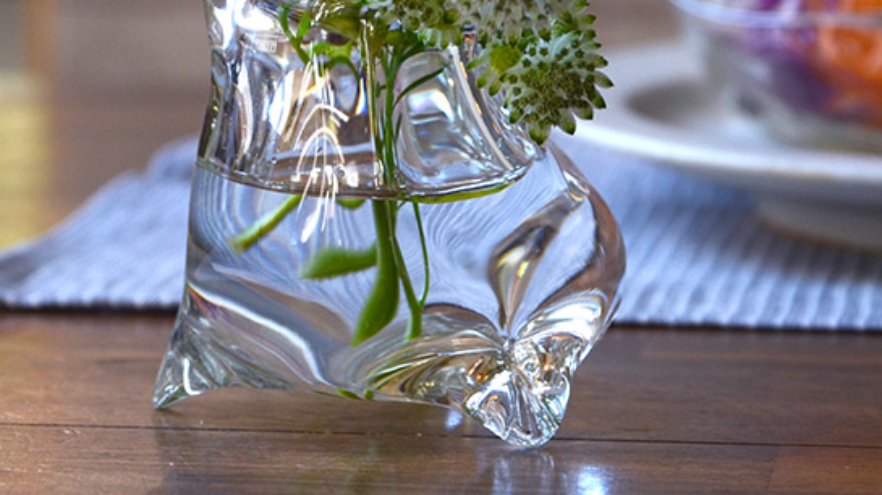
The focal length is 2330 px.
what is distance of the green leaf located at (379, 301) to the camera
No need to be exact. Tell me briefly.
I'd say 48 centimetres.

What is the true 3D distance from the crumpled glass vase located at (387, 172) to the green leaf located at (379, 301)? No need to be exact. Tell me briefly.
About 3 centimetres.

